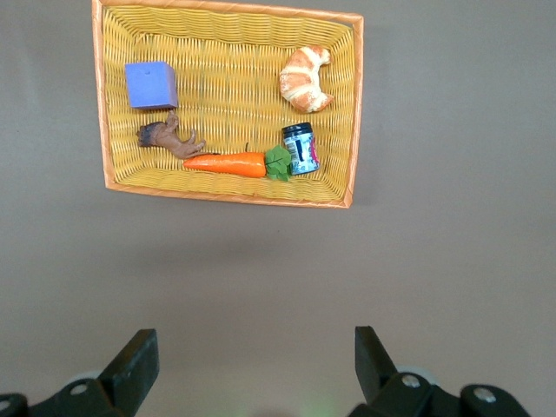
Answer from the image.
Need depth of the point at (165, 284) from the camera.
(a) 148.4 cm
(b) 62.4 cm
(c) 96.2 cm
(b)
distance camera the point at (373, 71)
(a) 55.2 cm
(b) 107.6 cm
(a)
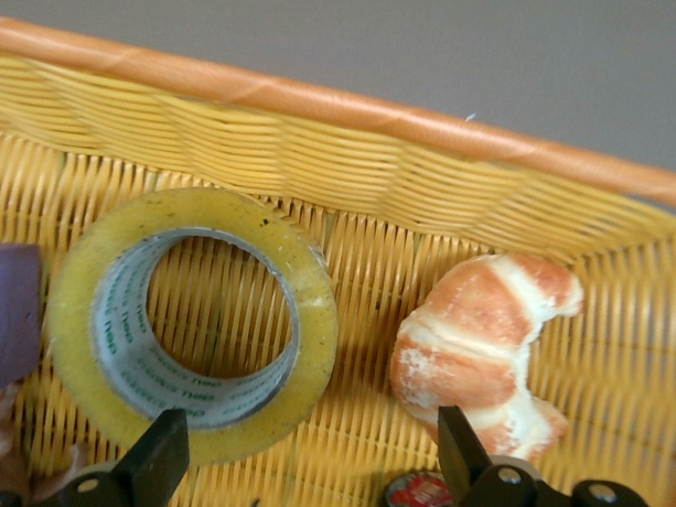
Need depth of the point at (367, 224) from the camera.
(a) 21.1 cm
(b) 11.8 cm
(a)
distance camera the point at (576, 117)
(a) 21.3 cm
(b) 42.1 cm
(a)
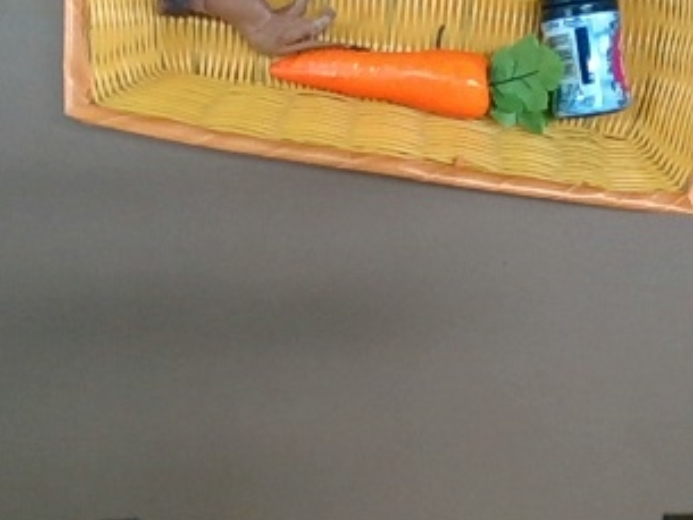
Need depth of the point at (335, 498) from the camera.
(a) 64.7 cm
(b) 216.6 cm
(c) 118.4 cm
(a)
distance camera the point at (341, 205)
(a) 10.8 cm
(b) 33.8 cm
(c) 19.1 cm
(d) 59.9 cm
(d)
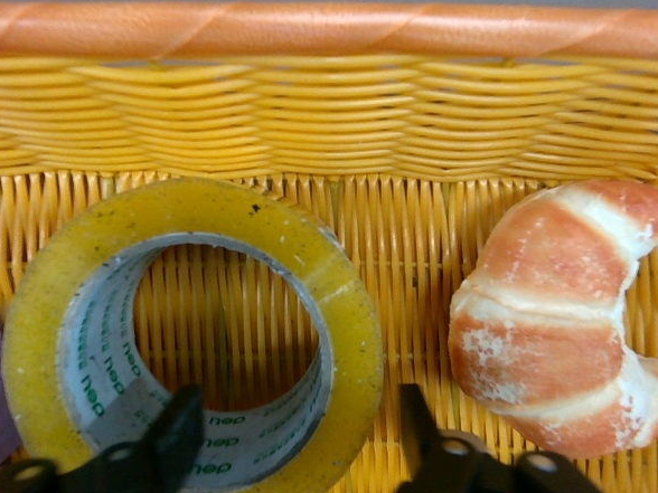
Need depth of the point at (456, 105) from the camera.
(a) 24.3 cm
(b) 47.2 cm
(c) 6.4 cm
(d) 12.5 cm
(d)
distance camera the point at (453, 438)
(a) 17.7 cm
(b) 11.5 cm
(b)
